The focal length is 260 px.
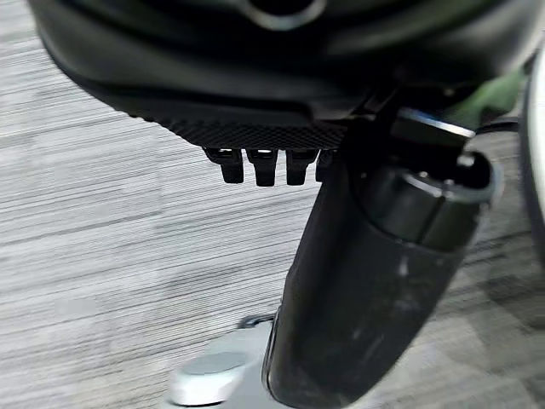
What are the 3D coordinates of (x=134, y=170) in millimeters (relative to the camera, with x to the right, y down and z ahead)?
(-368, -107, 629)

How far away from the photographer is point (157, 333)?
20.76 inches

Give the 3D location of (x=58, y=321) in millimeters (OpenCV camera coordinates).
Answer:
(-466, 220, 526)

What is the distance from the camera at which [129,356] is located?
514 mm

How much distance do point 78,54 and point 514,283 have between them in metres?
0.781

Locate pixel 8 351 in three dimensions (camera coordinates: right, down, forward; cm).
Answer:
(-55.9, 27.7, 50.5)

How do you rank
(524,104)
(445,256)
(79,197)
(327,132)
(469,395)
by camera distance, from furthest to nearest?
(79,197), (469,395), (524,104), (327,132), (445,256)

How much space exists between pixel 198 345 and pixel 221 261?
0.567 ft

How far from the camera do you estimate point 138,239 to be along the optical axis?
57.9 cm

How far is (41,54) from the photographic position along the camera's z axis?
73.6 centimetres

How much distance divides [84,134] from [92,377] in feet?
1.857

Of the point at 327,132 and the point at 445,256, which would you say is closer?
the point at 445,256

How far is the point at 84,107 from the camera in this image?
68.4 cm

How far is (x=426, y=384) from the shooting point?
51.1 centimetres

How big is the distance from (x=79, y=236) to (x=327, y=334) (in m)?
0.698

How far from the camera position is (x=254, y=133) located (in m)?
0.078

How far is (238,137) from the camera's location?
8.2cm

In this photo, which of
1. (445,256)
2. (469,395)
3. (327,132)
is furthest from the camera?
(469,395)

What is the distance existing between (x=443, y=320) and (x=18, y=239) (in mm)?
953

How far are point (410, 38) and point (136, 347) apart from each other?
64.6 centimetres

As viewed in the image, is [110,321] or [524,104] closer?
[524,104]

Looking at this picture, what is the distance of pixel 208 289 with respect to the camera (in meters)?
0.554

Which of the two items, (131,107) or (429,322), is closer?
(131,107)
